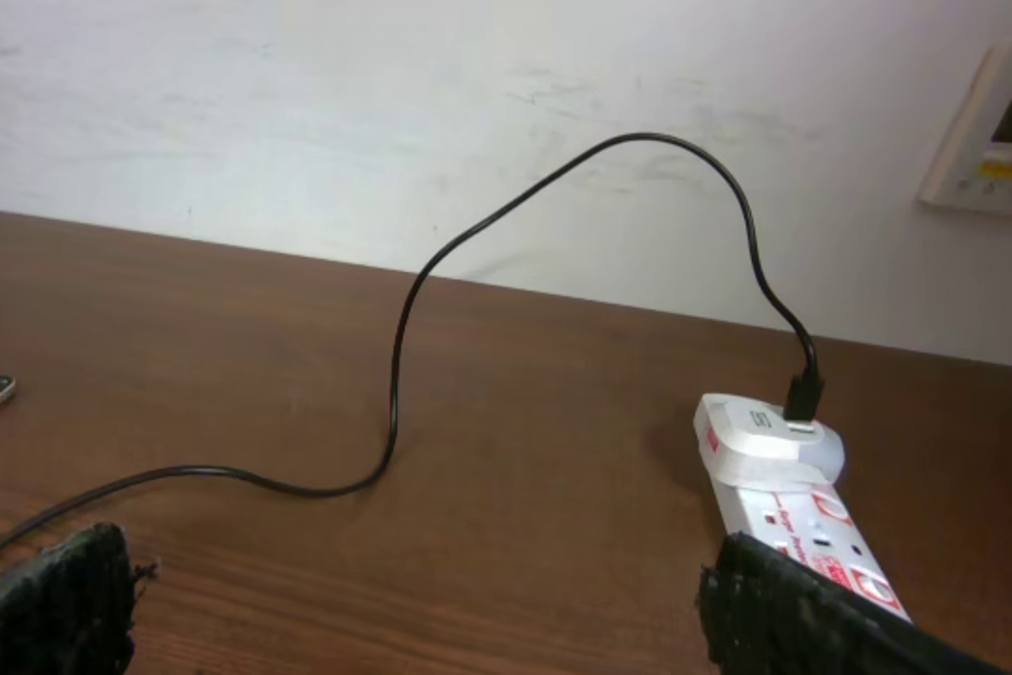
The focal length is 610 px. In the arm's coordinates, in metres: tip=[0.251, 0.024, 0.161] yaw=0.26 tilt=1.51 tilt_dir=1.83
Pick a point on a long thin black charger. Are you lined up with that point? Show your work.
Long thin black charger: pixel (808, 383)
Where the gripper would land if lowered vertically: below the image
Gap right in the image ~ 0.219 m
Gap up in the image ~ 0.217 m
Image right, in the arm's axes = (cos(yaw), sin(yaw)) = (cos(0.26), sin(0.26)) = (0.966, 0.257)
Image up, in the arm's axes = (-sin(yaw), cos(yaw)) = (-0.257, 0.966)
Move = gap right * image right + gap up * image up = 0.219 * (0.966, 0.257) + 0.217 * (-0.257, 0.966) = (0.156, 0.266) m
Target = tip + move = (0.251, 0.024) + (0.156, 0.266) = (0.407, 0.290) m
Distance to move = sqrt(0.156**2 + 0.266**2) = 0.308 m
Lined up (within 0.02 m)? 0.308 >= 0.02, so no
